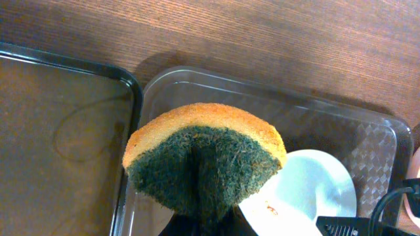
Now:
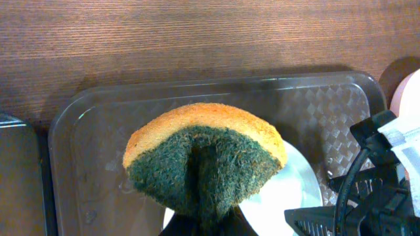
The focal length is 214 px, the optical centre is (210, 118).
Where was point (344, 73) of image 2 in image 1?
[385, 116]
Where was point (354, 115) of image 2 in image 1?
[381, 155]
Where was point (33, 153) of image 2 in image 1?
[118, 107]
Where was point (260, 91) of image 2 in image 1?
[314, 110]
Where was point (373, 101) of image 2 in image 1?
[400, 148]
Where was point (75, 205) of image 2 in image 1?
hidden
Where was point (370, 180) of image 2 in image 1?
moved
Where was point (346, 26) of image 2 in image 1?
[401, 74]
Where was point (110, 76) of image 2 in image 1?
[198, 58]
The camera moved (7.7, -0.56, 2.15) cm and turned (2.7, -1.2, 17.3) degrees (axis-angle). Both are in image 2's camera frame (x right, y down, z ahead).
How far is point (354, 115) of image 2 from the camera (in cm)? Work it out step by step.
Match in image 1: (381, 155)
Lens distortion: small
Without the rotation = (381, 155) rotated by (-2.7, 1.2, -17.3) degrees = (394, 111)
Shift in x = 394 − 354 = 40 px
Pixels from centre = 394 − 210 = 184 px
Depth = (focal length × move right − pixels from centre × move ahead) ÷ shift = (214 × 7.7 − 184 × 2.15) ÷ 40 = (1647.8 − 395.6) ÷ 40 = 1252.2 ÷ 40 = 31.3 cm
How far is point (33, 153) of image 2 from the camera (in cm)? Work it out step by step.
Match in image 1: (118, 107)
Lens distortion: small
Without the rotation = (118, 107) rotated by (-2.7, 1.2, -17.3) degrees = (125, 144)
Shift in x = 125 − 33 = 92 px
Pixels from centre = 125 − 210 = -85 px
Depth = (focal length × move right − pixels from centre × move ahead) ÷ shift = (214 × 7.7 − (-85) × 2.15) ÷ 92 = (1647.8 − (-182.75)) ÷ 92 = 1830.55 ÷ 92 = 19.9 cm
